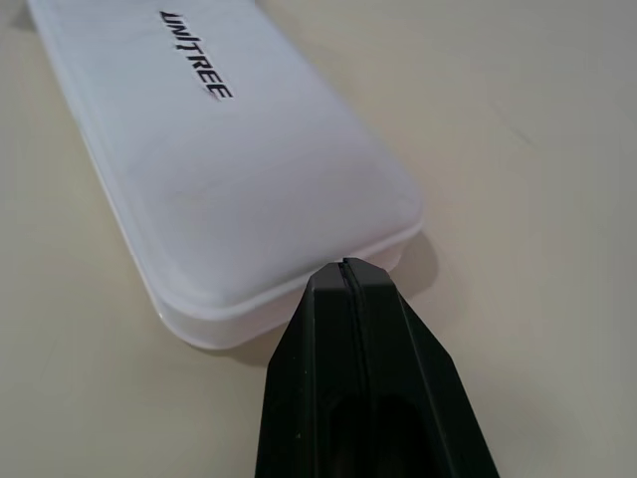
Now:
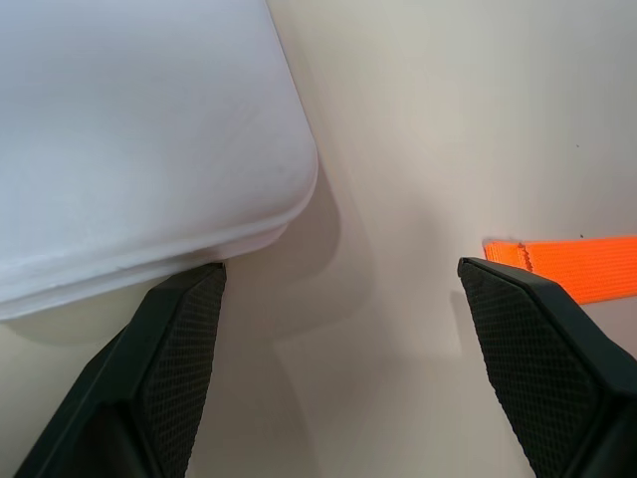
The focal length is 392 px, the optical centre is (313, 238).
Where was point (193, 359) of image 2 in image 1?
on the gripper
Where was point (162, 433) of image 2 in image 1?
on the gripper
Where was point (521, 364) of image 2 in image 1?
on the gripper
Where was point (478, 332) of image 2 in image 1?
on the gripper
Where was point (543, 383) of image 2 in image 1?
on the gripper
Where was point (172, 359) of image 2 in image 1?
on the gripper
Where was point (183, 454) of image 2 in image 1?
on the gripper
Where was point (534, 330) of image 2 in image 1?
on the gripper
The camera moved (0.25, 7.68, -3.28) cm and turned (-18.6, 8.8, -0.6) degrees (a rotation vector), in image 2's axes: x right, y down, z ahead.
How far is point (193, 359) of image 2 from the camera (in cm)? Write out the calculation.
In image 1: it moves with the camera, so can't triangulate
Estimated depth ≈ 7.4 cm
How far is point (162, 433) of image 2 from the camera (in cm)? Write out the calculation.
In image 1: it moves with the camera, so can't triangulate
Estimated depth ≈ 6.1 cm
